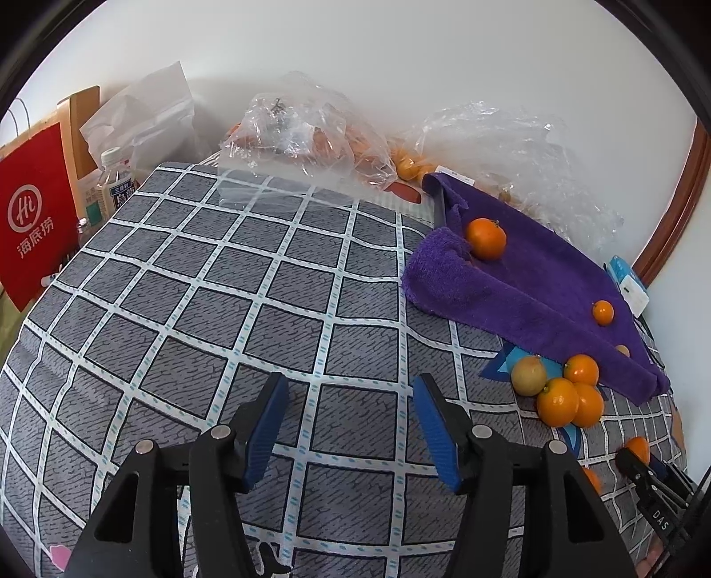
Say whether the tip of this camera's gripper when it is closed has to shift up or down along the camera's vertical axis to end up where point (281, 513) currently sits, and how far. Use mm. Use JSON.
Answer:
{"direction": "down", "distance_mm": 45}

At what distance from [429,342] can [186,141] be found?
456 millimetres

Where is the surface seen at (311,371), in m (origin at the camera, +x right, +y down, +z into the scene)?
(-0.020, 0.031, 0.130)

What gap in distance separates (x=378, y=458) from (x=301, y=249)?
5.60 inches

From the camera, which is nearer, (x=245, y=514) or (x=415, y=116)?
(x=245, y=514)

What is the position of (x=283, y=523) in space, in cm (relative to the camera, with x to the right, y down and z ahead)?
(-2.6, 8.3, 7.9)

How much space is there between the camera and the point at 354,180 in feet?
0.812

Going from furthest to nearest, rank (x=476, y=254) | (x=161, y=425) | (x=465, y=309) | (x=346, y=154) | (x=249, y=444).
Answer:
(x=346, y=154)
(x=476, y=254)
(x=465, y=309)
(x=161, y=425)
(x=249, y=444)

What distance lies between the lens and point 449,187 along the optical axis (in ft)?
0.849

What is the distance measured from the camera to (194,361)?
0.378 feet

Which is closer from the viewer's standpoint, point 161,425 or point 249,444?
point 249,444

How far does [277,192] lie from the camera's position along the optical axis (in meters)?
0.220

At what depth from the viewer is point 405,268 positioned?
17.4cm

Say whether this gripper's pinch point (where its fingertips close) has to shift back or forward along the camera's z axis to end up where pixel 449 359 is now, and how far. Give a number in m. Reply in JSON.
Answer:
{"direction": "forward", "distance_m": 0.027}

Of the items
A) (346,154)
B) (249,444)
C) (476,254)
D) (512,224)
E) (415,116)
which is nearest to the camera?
(249,444)

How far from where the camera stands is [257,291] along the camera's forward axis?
0.507 feet

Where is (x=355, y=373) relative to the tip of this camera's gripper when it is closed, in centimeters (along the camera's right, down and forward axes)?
(0.2, -0.3, 0.2)

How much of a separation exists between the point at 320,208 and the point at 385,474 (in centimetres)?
20.2

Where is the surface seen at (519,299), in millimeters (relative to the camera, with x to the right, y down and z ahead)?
(114, -6, 161)

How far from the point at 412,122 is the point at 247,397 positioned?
17.67 inches

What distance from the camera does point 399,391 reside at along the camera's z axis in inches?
5.01

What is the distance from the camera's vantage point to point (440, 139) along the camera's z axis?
33.3cm

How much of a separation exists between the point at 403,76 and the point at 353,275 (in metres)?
0.377

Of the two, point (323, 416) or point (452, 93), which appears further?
point (452, 93)

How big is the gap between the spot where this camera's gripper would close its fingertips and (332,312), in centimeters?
4.4

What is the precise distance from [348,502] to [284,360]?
74 millimetres

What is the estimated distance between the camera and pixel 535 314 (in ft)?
0.530
